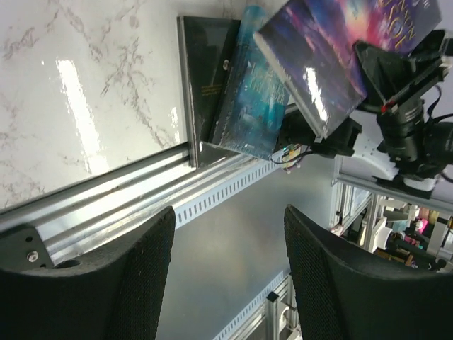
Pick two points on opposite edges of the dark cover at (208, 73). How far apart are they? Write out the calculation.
Actual span ≈ 21.5 cm
Edge pixels: (208, 18), (208, 164)
Span in pixels = 164 - 18 = 146 px
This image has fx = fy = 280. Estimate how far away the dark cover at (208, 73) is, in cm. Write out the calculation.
Distance = focal length × actual span / span in pixels = 280 × 21.5 / 146 = 41.2 cm
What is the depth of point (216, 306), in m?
0.615
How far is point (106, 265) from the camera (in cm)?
6.9
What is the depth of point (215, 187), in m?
0.506
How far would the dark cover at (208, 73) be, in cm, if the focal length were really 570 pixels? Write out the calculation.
Distance = focal length × actual span / span in pixels = 570 × 21.5 / 146 = 83.9 cm
